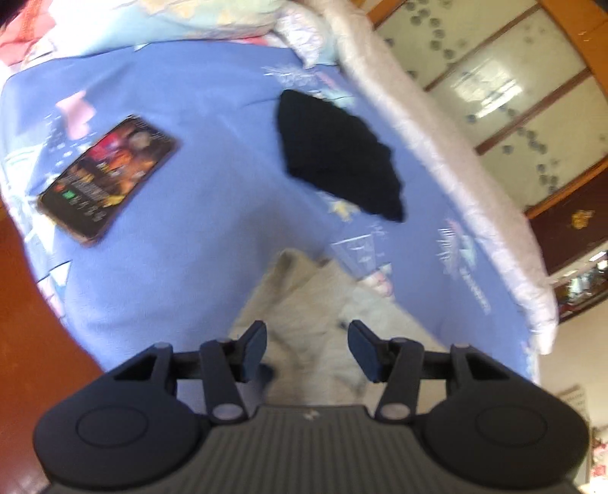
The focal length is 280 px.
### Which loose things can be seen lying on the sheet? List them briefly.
phone, black cloth, beige-grey cloth, pillows

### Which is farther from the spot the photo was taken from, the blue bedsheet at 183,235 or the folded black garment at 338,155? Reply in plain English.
The folded black garment is more distant.

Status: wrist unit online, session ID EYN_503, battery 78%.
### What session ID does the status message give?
EYN_503

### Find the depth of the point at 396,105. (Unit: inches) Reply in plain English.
About 30.4 inches from the camera.

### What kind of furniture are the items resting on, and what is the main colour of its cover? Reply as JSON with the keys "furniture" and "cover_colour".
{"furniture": "bed", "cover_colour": "blue"}

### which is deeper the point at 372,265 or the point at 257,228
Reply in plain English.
The point at 372,265 is more distant.

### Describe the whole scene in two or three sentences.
A black gripper reaches over a bed covered with a blue patterned sheet, with a crumpled beige-grey cloth by its jaws. A phone with a lit screen and a piece of black fabric lie on the bed. Pillows are at the top left, and a wooden piece of furniture with pale patterned panels stands behind.

